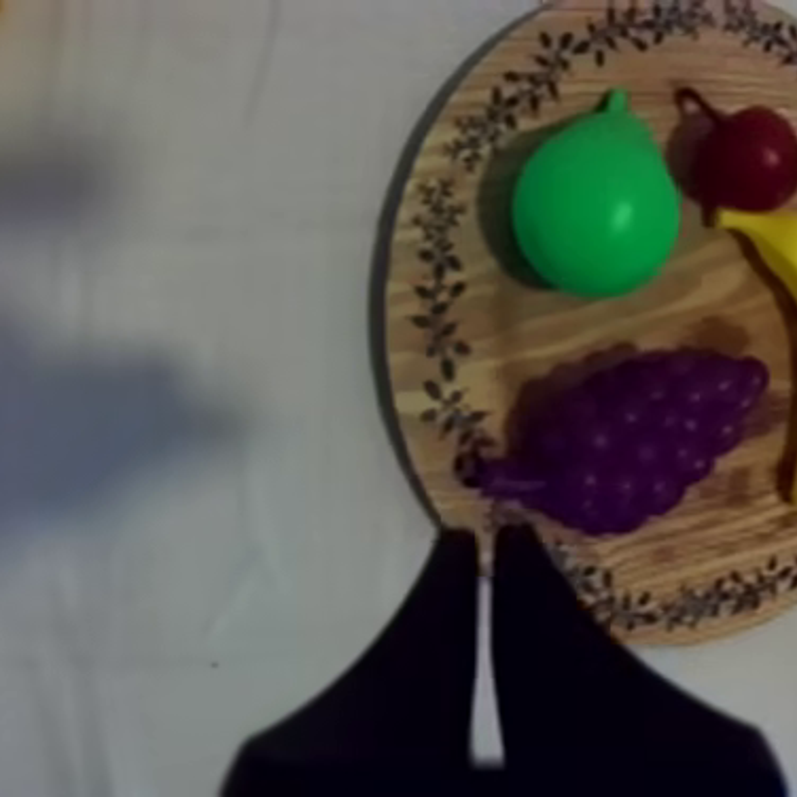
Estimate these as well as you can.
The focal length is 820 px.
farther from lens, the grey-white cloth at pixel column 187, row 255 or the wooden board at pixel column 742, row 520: wooden board
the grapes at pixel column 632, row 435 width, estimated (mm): 68
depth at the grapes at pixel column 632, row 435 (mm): 333
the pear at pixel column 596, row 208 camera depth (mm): 313
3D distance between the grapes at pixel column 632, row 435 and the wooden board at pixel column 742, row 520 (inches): 4.5
